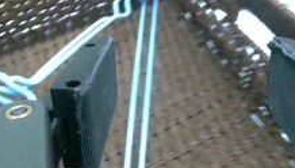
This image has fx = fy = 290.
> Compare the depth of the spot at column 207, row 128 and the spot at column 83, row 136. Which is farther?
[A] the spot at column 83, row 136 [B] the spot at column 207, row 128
[B] the spot at column 207, row 128
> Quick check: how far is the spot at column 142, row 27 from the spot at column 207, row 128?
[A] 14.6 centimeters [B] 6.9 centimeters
[A] 14.6 centimeters
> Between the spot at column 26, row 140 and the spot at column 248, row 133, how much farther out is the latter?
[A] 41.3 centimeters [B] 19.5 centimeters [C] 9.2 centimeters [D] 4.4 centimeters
[B] 19.5 centimeters
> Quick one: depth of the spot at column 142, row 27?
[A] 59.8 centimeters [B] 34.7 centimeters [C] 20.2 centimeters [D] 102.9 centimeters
[B] 34.7 centimeters
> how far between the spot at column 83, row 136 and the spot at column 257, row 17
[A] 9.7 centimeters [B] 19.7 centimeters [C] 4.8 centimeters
[B] 19.7 centimeters
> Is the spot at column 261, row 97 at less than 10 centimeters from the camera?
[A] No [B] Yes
[A] No
